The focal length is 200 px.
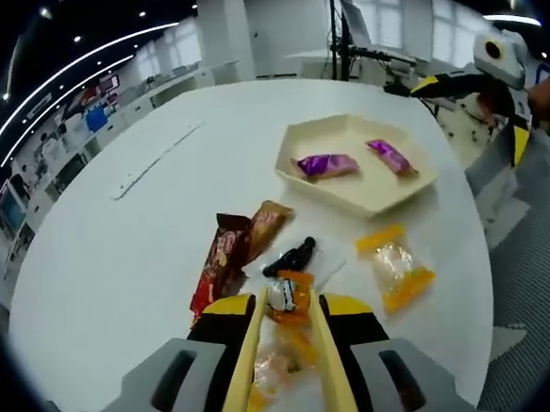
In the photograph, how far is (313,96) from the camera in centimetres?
49.0

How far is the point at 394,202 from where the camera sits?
0.165 meters

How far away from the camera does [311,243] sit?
0.577ft

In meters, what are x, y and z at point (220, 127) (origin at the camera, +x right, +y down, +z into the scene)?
(-0.125, -0.177, 0.416)

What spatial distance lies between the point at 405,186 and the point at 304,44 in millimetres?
4654

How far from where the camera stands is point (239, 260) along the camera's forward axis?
0.547 feet

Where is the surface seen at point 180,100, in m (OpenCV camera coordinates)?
(-0.475, -0.525, 0.814)

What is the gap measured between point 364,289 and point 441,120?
121.50 inches

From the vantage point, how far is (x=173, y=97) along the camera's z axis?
2.548 metres

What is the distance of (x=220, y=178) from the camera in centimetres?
27.9

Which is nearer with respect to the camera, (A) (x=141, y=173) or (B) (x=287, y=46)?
(A) (x=141, y=173)

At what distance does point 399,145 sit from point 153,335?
40.2 cm

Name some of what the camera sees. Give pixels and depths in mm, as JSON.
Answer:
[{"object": "orange packet", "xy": [396, 266], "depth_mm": 135}, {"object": "white strip", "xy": [152, 161], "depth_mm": 372}, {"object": "orange-wrapped snack", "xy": [290, 296], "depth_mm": 134}, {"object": "cream hexagonal tray", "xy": [373, 199], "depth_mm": 205}]

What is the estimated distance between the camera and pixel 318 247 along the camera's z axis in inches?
7.09

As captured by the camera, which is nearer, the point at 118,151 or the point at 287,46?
the point at 118,151

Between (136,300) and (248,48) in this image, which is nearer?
(136,300)

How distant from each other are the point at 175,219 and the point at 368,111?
0.441 metres

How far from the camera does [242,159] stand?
304 millimetres
